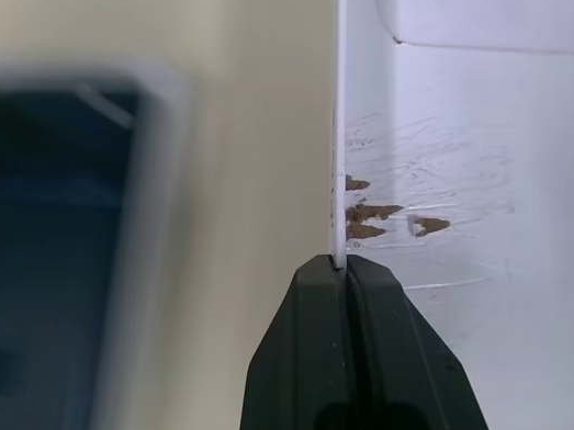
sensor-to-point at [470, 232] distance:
12.2 centimetres.
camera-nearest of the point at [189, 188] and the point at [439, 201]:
The point at [439, 201].
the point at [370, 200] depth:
12.5 centimetres.
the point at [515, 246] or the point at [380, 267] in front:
The point at [380, 267].
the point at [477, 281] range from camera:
11.9 centimetres.
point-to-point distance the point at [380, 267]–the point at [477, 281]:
5.0 centimetres.
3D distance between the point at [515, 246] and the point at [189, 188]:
10.5 centimetres.
